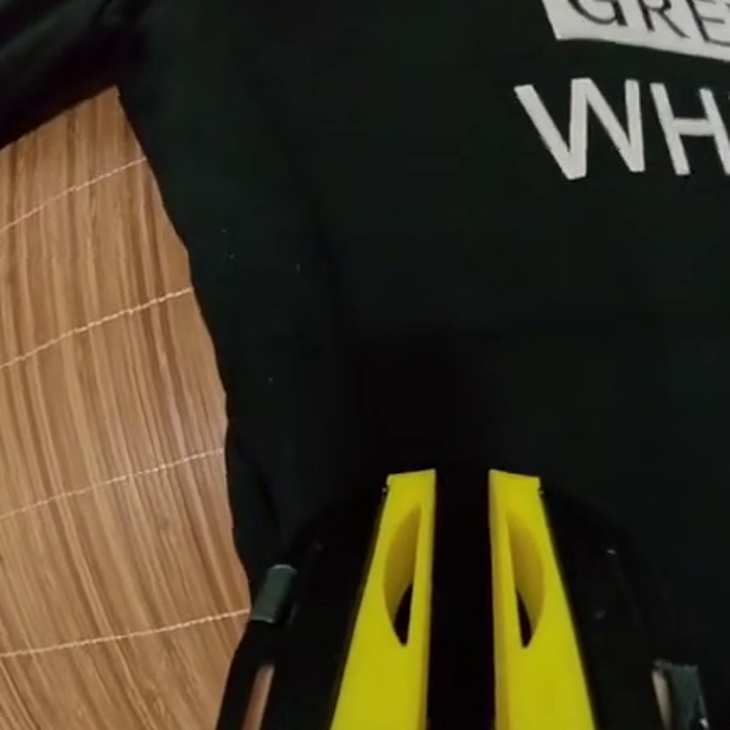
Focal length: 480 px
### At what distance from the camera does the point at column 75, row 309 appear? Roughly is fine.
Measured from the camera, the point at column 75, row 309 is 21cm away.

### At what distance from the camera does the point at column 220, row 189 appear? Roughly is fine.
Measured from the camera, the point at column 220, row 189 is 19cm away.

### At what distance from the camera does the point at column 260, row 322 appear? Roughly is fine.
Measured from the camera, the point at column 260, row 322 is 18cm away.

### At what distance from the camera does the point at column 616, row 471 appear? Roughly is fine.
Measured from the camera, the point at column 616, row 471 is 18cm away.

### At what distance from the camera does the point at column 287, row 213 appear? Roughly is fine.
Measured from the camera, the point at column 287, row 213 is 19cm away.

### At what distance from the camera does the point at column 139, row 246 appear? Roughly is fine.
Measured from the camera, the point at column 139, row 246 is 20cm away.

